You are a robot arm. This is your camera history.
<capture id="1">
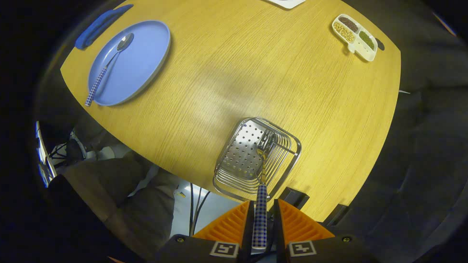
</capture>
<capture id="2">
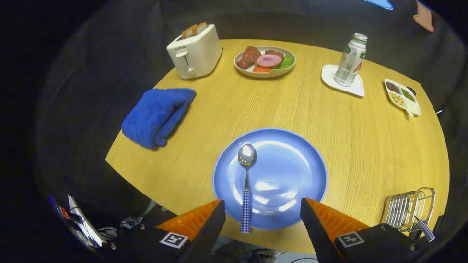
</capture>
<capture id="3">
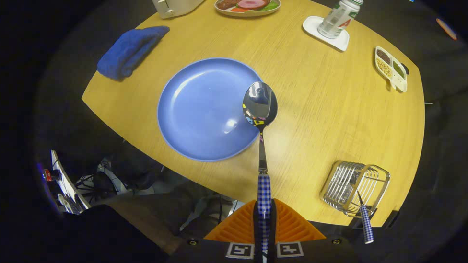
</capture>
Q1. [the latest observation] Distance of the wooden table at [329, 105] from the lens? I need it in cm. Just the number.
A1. 27.6

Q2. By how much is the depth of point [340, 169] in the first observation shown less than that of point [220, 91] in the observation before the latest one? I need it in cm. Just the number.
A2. 18.7

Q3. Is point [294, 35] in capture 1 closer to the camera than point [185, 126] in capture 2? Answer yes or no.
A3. yes

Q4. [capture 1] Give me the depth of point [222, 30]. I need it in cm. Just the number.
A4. 24.3

